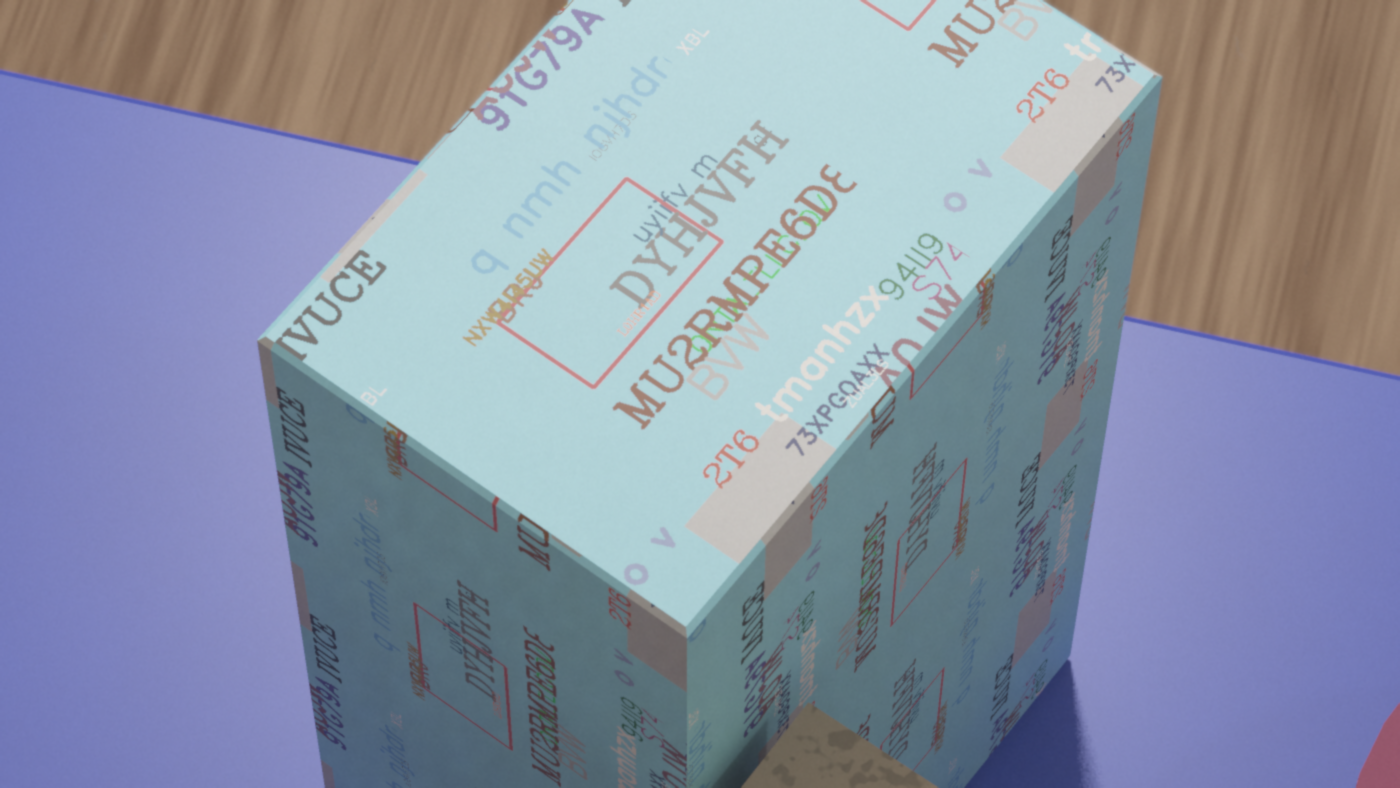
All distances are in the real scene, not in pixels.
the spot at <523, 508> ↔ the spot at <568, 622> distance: 20 millimeters
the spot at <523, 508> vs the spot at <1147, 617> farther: the spot at <1147, 617>
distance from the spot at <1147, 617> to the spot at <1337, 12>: 911 millimeters
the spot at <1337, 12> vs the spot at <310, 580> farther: the spot at <1337, 12>
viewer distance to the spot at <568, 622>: 605 millimeters
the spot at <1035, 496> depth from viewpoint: 689 millimeters
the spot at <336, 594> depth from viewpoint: 652 millimeters
